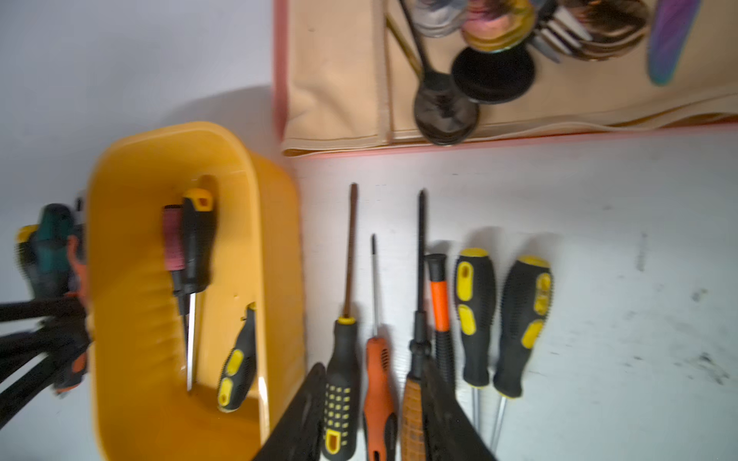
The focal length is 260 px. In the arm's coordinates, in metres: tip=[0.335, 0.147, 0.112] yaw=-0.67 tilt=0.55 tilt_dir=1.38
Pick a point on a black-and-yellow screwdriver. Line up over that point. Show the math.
Black-and-yellow screwdriver: at (529, 282)
Going straight down, the gripper lands at: (408, 303)
Error right in the image ~ 0.075 m
Error up in the image ~ 0.023 m
Image right, in the arm's axes = (cos(yaw), sin(yaw)) = (cos(-0.67), sin(-0.67)) = (0.784, -0.621)
Image up, in the arm's axes = (-sin(yaw), cos(yaw)) = (0.621, 0.784)
Move = error right * image right + error up * image up = 0.075 * (0.784, -0.621) + 0.023 * (0.621, 0.784) = (0.073, -0.029) m
New position = tip + move = (0.335, 0.147) + (0.073, -0.029) = (0.408, 0.118) m
Distance to move = sqrt(0.073**2 + (-0.029)**2) = 0.079 m
Lined up to begin with (within 0.02 m)? 0.079 >= 0.02, so no
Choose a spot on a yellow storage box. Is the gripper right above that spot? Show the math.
Yellow storage box: at (157, 423)
Going straight down, the gripper lands at: (408, 303)
Error right in the image ~ -0.213 m
Error up in the image ~ -0.108 m
Image right, in the arm's axes = (cos(yaw), sin(yaw)) = (cos(-0.67), sin(-0.67)) = (0.784, -0.621)
Image up, in the arm's axes = (-sin(yaw), cos(yaw)) = (0.621, 0.784)
Move = error right * image right + error up * image up = -0.213 * (0.784, -0.621) + (-0.108) * (0.621, 0.784) = (-0.234, 0.048) m
New position = tip + move = (0.335, 0.147) + (-0.234, 0.048) = (0.101, 0.195) m
Distance to move = sqrt((-0.234)**2 + 0.048**2) = 0.239 m
Lined up (within 0.02 m)? 0.239 >= 0.02, so no
